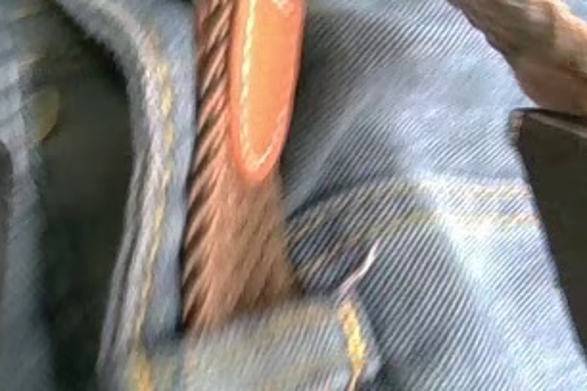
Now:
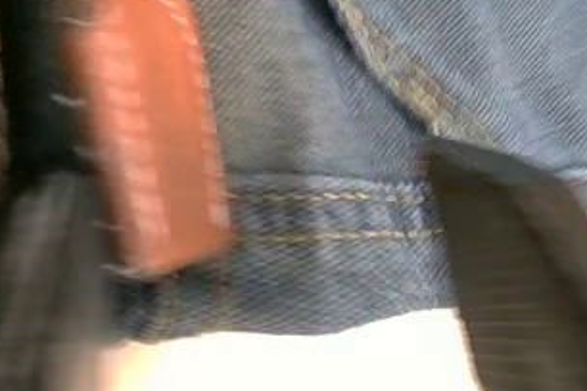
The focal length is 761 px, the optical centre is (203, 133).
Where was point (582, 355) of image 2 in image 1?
on the gripper
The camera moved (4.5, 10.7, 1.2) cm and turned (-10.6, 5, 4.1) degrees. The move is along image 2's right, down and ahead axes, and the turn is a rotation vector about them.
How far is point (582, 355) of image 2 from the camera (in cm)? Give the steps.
In image 1: it moves with the camera, so can't triangulate
Estimated depth ~ 6.6 cm
